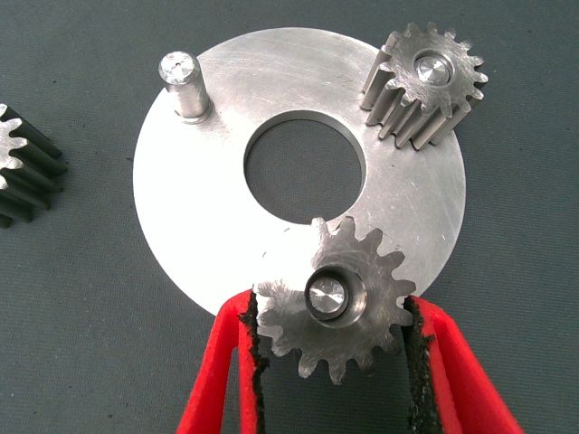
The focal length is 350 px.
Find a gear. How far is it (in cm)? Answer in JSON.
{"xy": [425, 81], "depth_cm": 12.5}
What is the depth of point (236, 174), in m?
0.139
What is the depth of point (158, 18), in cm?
16.1
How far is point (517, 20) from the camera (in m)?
0.181
